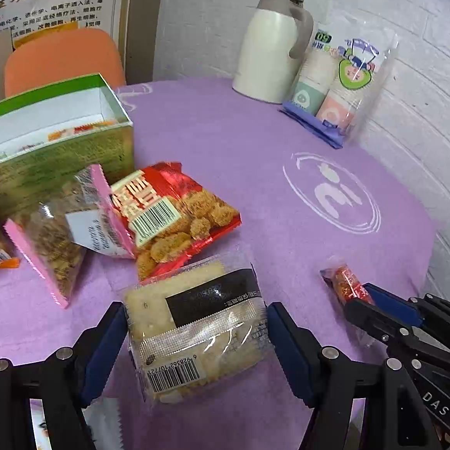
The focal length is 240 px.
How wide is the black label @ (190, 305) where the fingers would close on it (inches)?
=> Roughly 0.6 in.
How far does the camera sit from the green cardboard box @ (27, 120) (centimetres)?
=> Roughly 24.7 cm.
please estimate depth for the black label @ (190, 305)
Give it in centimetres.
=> Roughly 10.9 cm.
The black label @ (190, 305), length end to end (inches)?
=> Roughly 1.8 in.
